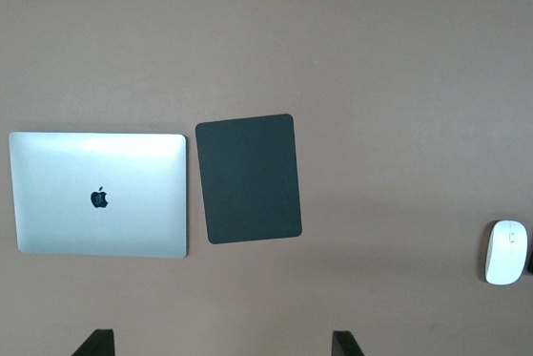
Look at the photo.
Along a one-metre shelf, which could you line up more of, end to end: the mouse or the silver laptop? -> The mouse
Going from the top of the image toward the bottom, which do you get to later: the silver laptop or the mouse? -> The mouse
Say the silver laptop is blown rightward. Does it drift toward the edge or the middle of the image? -> The middle
Of the silver laptop or the mouse, which would a left-moving sweep hit last? -> The silver laptop
Taking the top-left corner as the origin, which would have the maximum y pixel coordinate, the silver laptop or the mouse? -> The mouse
If the robot must push one through a tight opening, which is the riskier choice, the silver laptop or the mouse? -> The silver laptop
